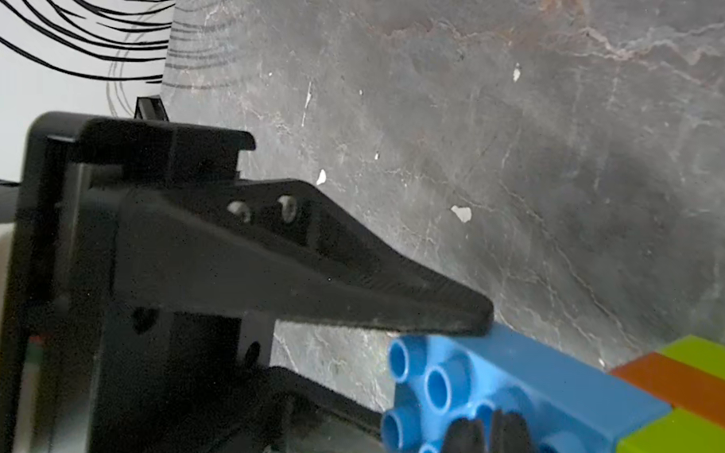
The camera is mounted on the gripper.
> Which one is less deep in the scene, the surface at (569, 257) or the surface at (691, 259)?
the surface at (691, 259)
> Give me the depth of the surface at (327, 101). [millimeters]
293 millimeters
> From where this photo was taken, how far away is the surface at (272, 195), in millimeters?
158 millimeters
> How far from the camera would you say the surface at (112, 83) is, in millimeters?
673 millimeters
> I need to know which of the surface at (682, 434) and the surface at (583, 56) is farther from the camera.
the surface at (583, 56)
> What's the spatial distance between the surface at (682, 434) and the surface at (583, 56), in millimeters?
104 millimeters
